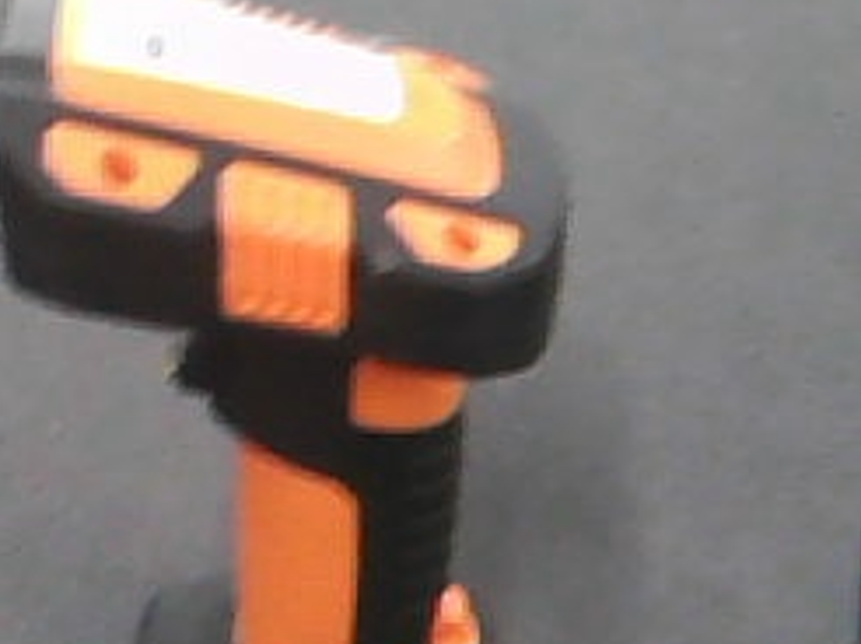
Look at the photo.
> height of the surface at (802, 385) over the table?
0.0 cm
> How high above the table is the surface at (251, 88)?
17.4 cm
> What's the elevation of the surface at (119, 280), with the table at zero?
15.5 cm
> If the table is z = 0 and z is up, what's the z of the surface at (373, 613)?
5.3 cm
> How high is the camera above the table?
33.8 cm
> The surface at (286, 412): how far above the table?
10.7 cm
